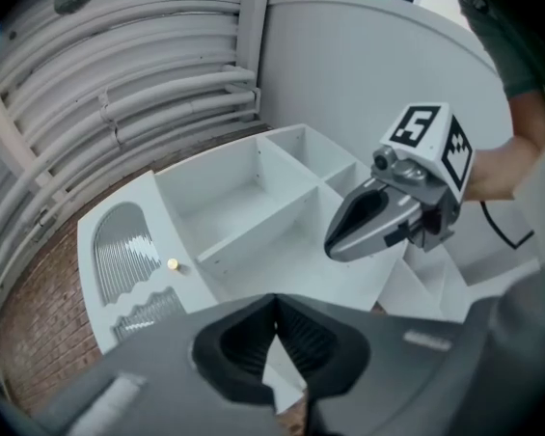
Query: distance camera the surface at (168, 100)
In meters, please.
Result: 0.779 meters.
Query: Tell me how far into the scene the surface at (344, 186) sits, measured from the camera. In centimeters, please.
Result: 65.8 centimeters.
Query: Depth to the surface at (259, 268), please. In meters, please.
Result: 0.506 meters.
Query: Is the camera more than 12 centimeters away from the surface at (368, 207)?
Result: Yes.
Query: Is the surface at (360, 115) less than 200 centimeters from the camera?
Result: Yes.
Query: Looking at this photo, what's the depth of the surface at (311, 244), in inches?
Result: 23.2 inches.
